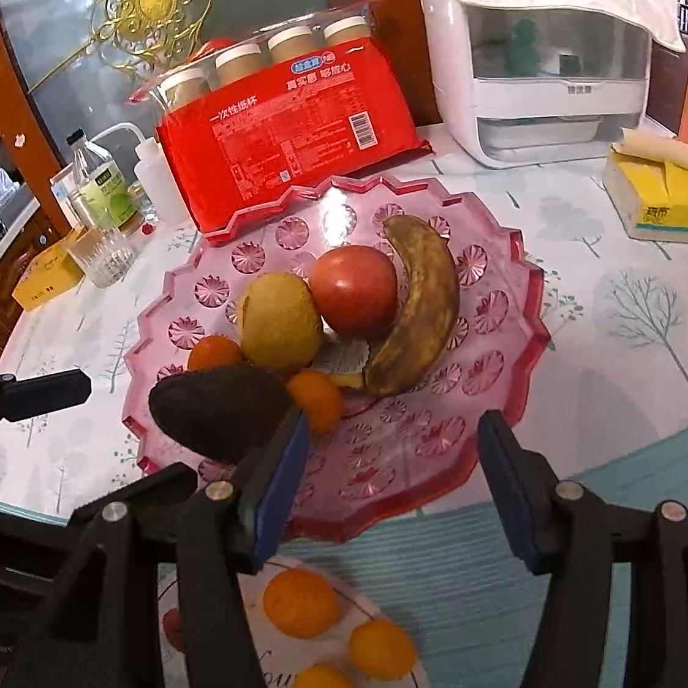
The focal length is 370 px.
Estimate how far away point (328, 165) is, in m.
0.383
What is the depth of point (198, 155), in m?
0.332
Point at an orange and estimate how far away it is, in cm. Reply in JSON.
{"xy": [298, 598], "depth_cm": 14.2}
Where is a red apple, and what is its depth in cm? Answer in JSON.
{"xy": [352, 280], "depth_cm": 23.3}
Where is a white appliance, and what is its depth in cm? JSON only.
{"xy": [543, 18], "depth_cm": 26.1}
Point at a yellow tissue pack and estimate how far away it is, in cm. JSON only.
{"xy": [665, 200], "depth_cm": 25.8}
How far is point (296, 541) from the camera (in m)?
0.190
